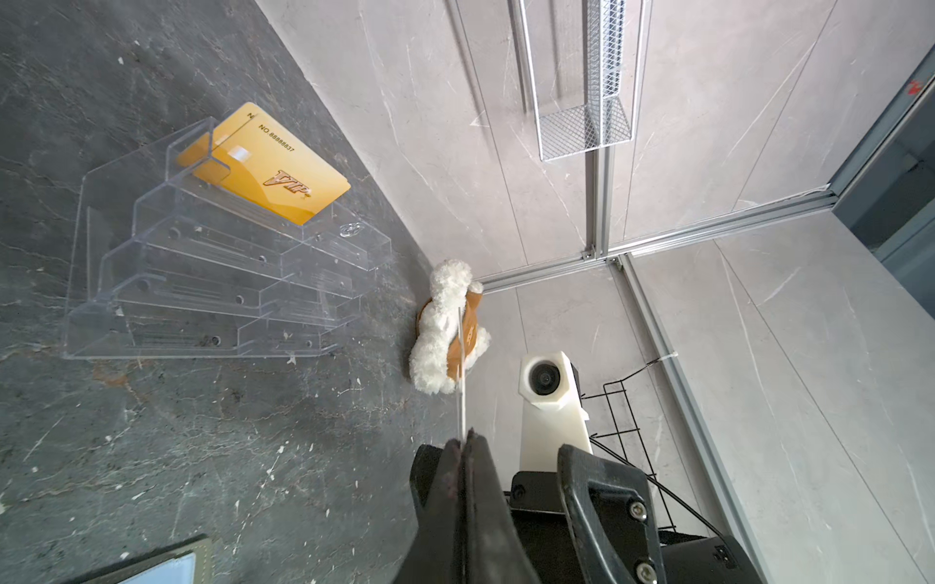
Side to side, the width of the gold credit card located at (277, 175) is about 5.1cm.
